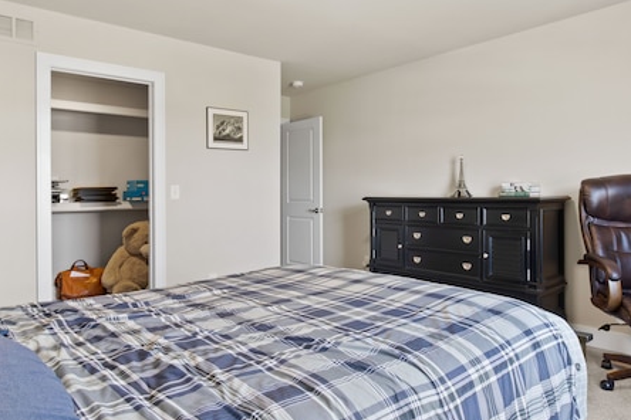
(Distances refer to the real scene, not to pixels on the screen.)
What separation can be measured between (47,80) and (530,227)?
346 cm

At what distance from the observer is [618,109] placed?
3.35m

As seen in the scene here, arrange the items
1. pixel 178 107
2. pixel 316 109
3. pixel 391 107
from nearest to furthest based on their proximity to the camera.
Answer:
1. pixel 178 107
2. pixel 391 107
3. pixel 316 109

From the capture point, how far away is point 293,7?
3407mm

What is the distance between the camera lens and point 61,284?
14.5 ft

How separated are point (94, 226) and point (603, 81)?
4633 mm

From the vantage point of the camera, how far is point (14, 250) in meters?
3.33

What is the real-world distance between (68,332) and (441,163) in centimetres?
362

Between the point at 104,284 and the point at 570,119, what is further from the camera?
the point at 104,284

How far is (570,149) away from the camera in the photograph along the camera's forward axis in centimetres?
359

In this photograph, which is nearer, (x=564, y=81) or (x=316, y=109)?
(x=564, y=81)

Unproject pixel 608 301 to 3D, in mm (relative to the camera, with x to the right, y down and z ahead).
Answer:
(1595, 499, 2588)

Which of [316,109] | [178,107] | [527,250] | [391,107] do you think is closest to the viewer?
[527,250]

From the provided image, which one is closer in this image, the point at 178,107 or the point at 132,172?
the point at 178,107

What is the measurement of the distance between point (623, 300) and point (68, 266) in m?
4.65

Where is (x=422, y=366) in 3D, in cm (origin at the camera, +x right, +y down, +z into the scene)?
(26, 38, 115)

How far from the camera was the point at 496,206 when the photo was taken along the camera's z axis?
137 inches

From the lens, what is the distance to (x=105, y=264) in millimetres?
5024

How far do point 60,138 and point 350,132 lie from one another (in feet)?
9.43

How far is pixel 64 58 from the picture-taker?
354cm

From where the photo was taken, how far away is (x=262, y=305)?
5.77ft

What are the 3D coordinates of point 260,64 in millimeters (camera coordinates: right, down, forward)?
(-497, -1323, 4594)

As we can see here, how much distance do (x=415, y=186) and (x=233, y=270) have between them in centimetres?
188
